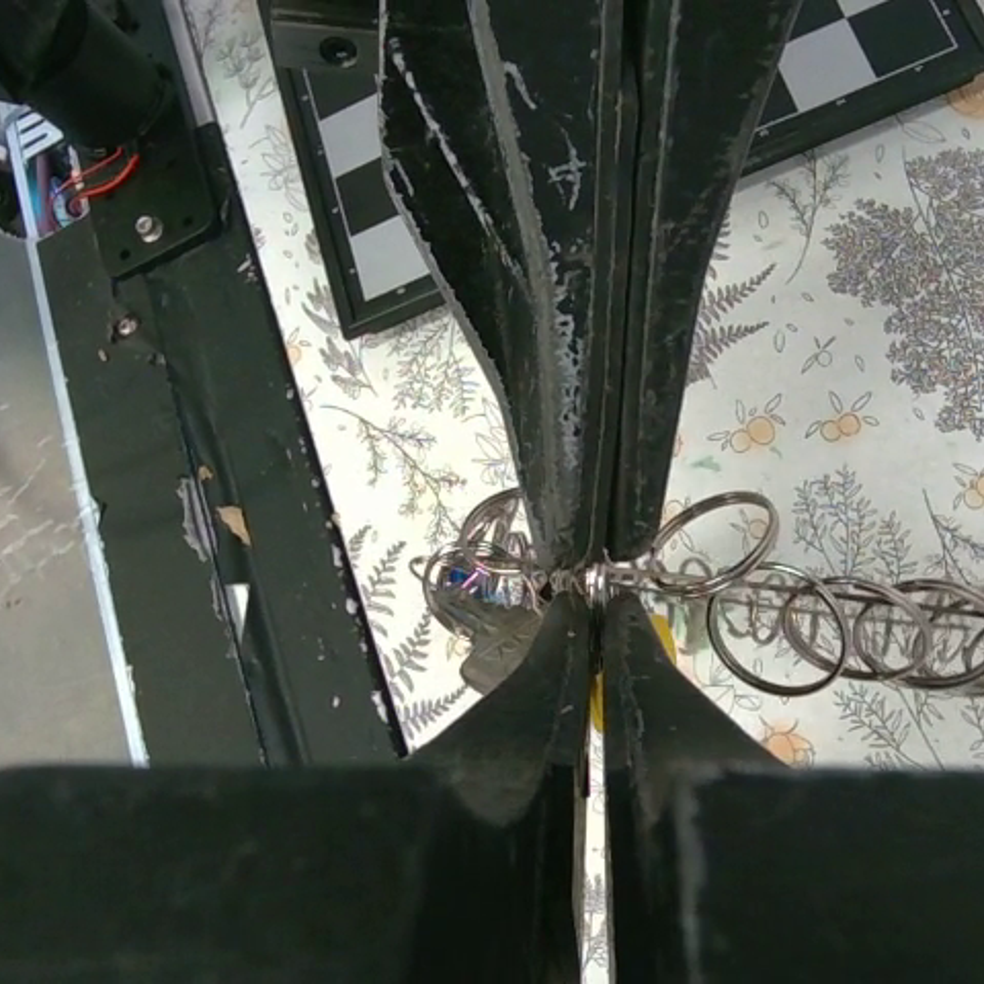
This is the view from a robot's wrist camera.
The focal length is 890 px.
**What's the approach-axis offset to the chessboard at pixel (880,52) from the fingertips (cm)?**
31.7 cm

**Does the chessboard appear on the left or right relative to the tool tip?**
right

